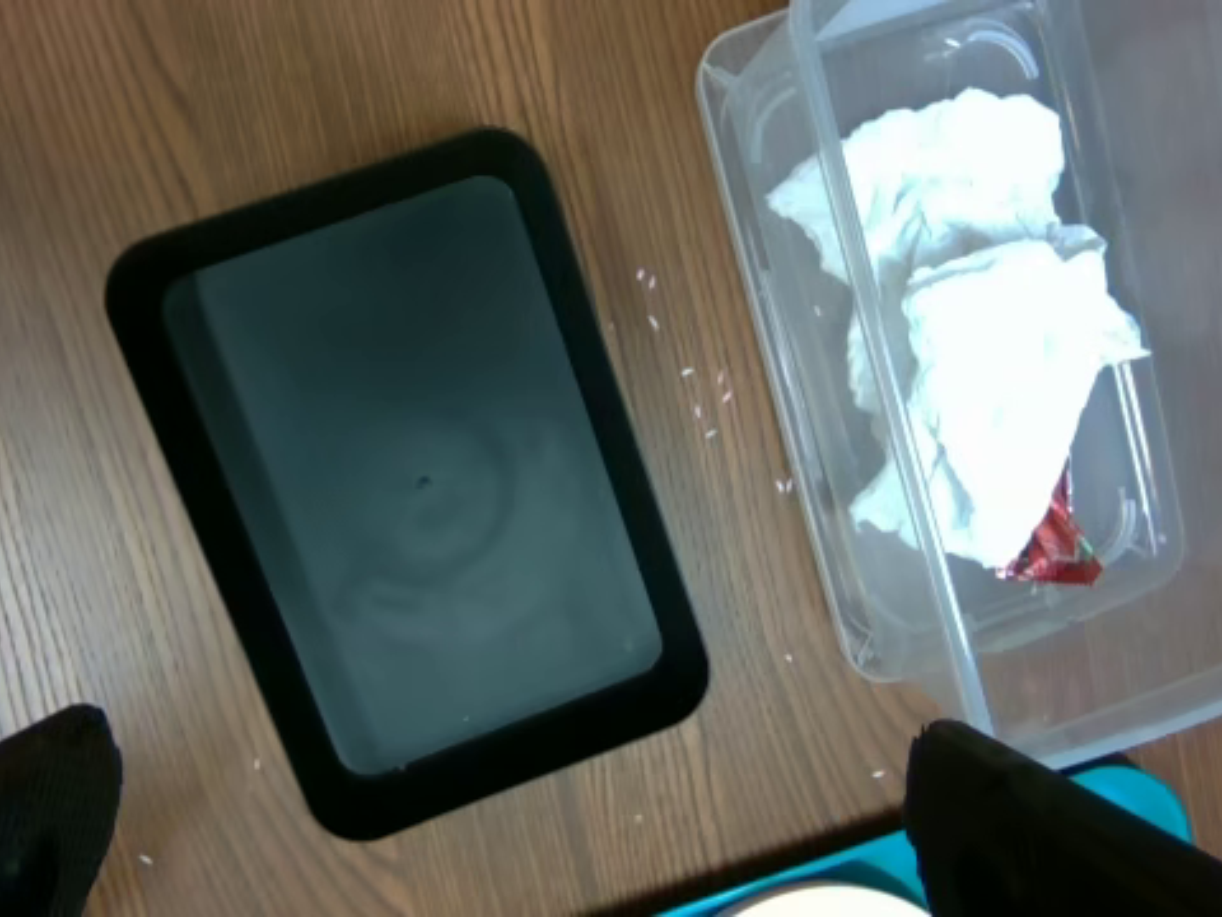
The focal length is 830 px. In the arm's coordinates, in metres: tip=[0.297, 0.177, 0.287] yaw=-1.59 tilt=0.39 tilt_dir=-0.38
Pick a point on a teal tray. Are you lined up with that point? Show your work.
Teal tray: at (874, 864)
Spot straight below the gripper: (424, 474)
Offset right in the picture ≈ 0.231 m
Offset up in the picture ≈ -0.206 m
Picture right, in the arm's axes = (cos(yaw), sin(yaw)) = (cos(-1.59), sin(-1.59)) = (-0.019, -1.000)
Picture up, in the arm's axes = (-sin(yaw), cos(yaw)) = (1.000, -0.019)
Move = offset right * picture right + offset up * picture up = 0.231 * (-0.019, -1.000) + (-0.206) * (1.000, -0.019) = (-0.210, -0.227) m
Goal = tip + move = (0.297, 0.177) + (-0.210, -0.227) = (0.087, -0.050) m
Distance to move = sqrt((-0.210)^2 + (-0.227)^2) = 0.309 m
Lined up (within 0.02 m)? 0.309 >= 0.02, so no
